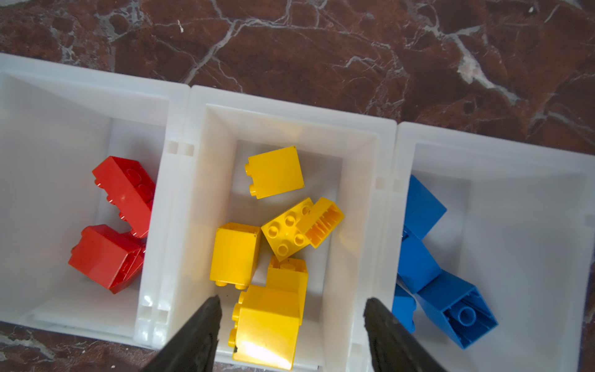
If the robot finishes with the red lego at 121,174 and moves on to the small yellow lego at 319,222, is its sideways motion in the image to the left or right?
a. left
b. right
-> b
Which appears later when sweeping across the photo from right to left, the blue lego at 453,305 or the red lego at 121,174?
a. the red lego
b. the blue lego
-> a
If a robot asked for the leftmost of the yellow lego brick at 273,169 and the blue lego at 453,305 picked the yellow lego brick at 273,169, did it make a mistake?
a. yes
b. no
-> b
